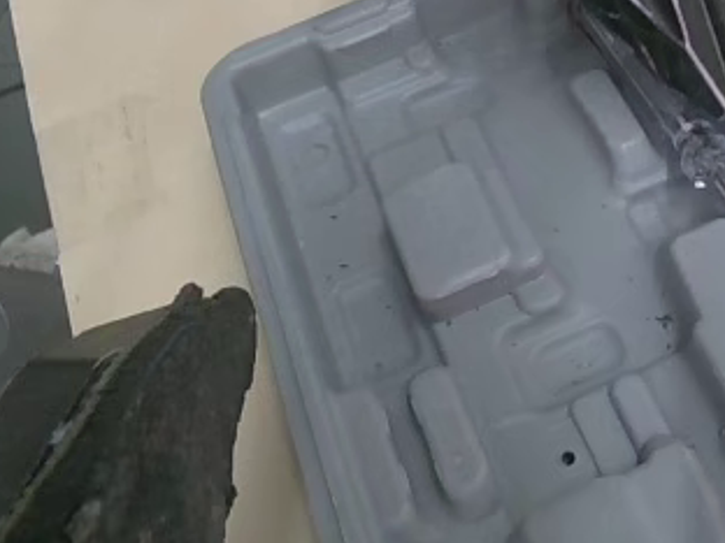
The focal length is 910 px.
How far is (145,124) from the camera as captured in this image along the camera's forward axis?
0.263 meters

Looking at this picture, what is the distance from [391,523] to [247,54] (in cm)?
12.3

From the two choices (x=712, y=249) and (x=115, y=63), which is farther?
(x=115, y=63)

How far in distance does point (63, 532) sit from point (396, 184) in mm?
165

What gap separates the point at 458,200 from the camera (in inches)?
7.97

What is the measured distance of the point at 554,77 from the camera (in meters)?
0.225

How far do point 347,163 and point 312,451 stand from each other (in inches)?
2.96

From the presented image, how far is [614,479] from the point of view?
6.54 inches

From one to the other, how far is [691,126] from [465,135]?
0.054 metres

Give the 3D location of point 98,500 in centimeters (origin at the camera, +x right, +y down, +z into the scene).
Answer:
(-1.8, 1.6, 6.7)

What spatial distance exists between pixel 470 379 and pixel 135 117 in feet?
0.428

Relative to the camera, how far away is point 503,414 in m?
0.186

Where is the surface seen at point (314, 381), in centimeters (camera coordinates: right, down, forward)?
(-0.9, 2.2, 19.1)

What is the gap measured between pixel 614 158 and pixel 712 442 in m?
0.070

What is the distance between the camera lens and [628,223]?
7.86 inches

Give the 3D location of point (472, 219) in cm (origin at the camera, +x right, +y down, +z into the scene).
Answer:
(2.4, -1.1, 20.0)

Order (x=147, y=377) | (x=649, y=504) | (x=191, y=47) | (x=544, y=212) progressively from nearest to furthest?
(x=147, y=377) → (x=649, y=504) → (x=544, y=212) → (x=191, y=47)

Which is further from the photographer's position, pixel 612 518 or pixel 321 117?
pixel 321 117

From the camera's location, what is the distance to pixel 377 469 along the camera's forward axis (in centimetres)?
18.0

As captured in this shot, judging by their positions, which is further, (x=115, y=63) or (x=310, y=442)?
(x=115, y=63)

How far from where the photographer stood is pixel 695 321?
180 millimetres

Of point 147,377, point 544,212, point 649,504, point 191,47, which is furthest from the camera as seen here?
point 191,47

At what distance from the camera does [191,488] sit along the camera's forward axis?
83 mm
